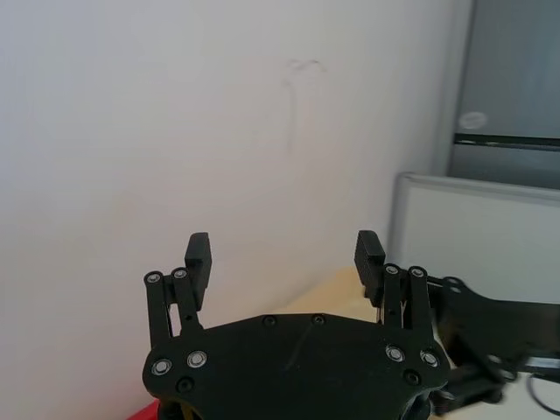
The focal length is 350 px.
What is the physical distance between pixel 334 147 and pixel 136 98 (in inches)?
14.83

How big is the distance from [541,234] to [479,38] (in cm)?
57.6

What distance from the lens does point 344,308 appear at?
0.694 meters

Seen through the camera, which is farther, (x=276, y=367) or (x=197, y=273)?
(x=197, y=273)

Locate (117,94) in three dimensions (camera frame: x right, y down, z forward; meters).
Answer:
(-0.153, -0.103, 0.320)

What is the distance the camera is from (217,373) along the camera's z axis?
0.104 metres

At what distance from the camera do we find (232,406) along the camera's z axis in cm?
9.5

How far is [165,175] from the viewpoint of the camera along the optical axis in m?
0.381

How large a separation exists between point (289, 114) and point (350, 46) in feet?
0.618

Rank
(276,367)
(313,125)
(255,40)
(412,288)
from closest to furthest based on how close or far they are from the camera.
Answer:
(276,367) → (412,288) → (255,40) → (313,125)

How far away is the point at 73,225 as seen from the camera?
316mm

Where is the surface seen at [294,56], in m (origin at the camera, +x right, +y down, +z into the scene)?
(0.019, -0.212, 0.491)

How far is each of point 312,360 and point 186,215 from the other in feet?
1.089

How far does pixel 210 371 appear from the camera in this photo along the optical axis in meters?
0.105

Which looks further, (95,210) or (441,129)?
(441,129)

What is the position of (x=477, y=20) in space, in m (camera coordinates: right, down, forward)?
(0.542, -0.509, 0.944)

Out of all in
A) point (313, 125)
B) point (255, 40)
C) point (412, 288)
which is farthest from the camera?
point (313, 125)

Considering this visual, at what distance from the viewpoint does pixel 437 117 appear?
38.80 inches

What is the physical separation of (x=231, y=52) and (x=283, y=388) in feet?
1.282

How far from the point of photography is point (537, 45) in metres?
0.879

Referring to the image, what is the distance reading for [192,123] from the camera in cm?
39.0

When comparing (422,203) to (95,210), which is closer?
(95,210)

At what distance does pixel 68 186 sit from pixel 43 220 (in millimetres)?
36
